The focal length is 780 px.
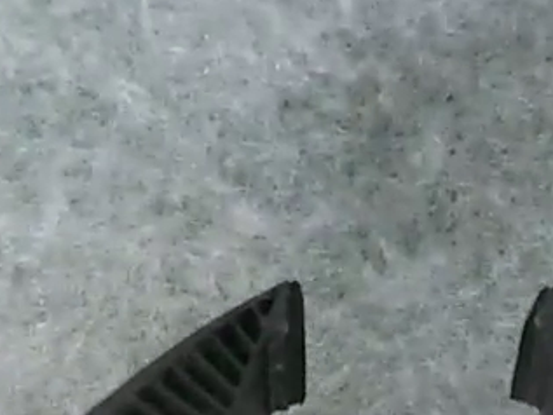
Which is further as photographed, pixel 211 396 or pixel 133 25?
pixel 133 25

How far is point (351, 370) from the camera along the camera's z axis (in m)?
0.165

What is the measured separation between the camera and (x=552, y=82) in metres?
0.160

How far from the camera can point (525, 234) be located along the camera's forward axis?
0.162 meters

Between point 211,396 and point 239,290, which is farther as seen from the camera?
point 239,290

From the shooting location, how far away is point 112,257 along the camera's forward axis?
165 mm

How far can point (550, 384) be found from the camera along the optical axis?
0.348 feet

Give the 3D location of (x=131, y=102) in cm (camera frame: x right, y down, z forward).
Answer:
(-2.9, -2.1, 16.3)

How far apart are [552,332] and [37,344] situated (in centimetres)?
10.5

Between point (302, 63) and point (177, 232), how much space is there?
1.70 inches

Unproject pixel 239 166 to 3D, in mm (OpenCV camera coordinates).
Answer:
(-7, -8, 163)

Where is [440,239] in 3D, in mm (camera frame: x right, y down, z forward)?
(34, 7, 163)

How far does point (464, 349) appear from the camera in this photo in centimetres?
16.4

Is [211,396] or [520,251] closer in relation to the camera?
[211,396]

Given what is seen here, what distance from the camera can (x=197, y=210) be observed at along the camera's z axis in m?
0.164

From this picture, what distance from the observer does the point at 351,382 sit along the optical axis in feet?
0.541

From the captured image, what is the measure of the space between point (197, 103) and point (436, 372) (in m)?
0.075

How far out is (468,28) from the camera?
0.525 feet

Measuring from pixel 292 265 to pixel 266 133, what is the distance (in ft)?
0.092

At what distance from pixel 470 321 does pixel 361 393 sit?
0.027 meters
